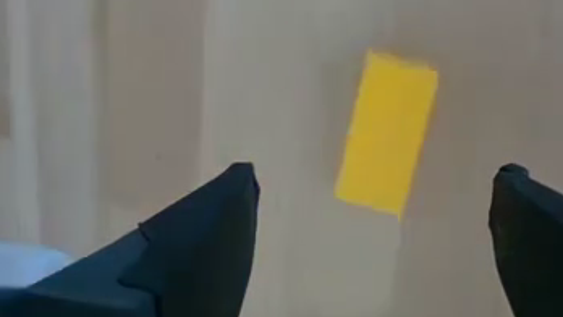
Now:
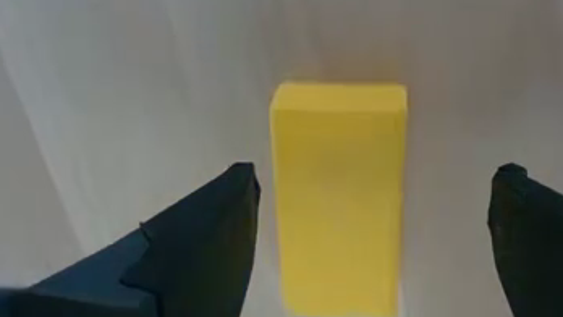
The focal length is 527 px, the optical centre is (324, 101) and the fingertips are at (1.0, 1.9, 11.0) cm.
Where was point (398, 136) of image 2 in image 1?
[433, 95]
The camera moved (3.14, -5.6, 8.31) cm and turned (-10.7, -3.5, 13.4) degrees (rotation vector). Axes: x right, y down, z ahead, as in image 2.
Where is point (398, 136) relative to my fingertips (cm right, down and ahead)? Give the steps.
Match in image 1: (433, 95)
Lens distortion: small
With the camera's turn undone = (433, 95) rotated by (10.7, 3.5, -13.4) degrees = (454, -35)
Disparity in y = -35 - 136 = -171 px
Pixels from centre = -35 - 101 = -136 px
Depth = (focal length * move down - pixels from centre * move ahead) / disparity = (527 * (-5.6) - (-136) * 8.31) / (-171) = (-2951.2 - (-1130.16)) / (-171) = -1821.04 / (-171) = 10.6 cm
Right of the camera = (x - centre x) * depth / focal length = (398 - 324) * 10.6 / 527 = 1.5 cm
Down from the camera = (y - centre y) * depth / focal length = (136 - 101) * 10.6 / 527 = 0.7 cm
From the fingertips = (right, down, depth) - fingertips = (1.5, 0.7, 10.6) - (1.0, 1.9, 11.0) = (0.5, -1.2, -0.4) cm
Between the fingers? maybe
